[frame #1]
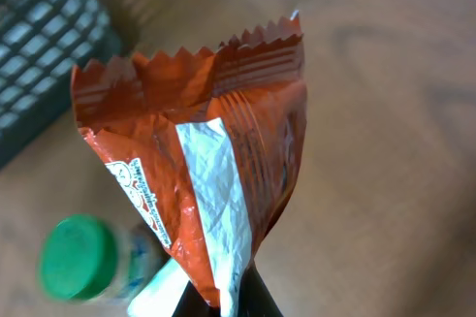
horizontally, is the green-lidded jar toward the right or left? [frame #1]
Left.
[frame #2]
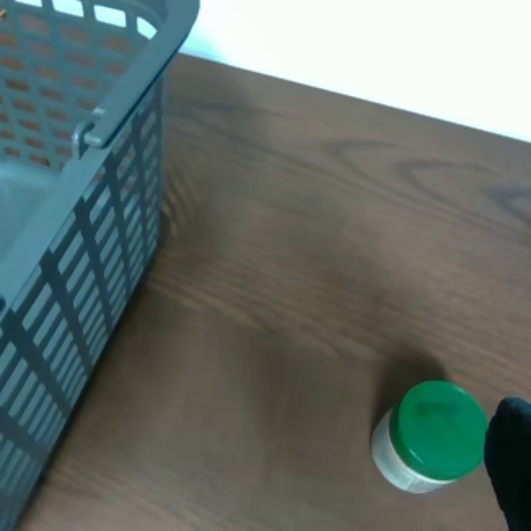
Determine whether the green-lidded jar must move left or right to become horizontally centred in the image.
Left.
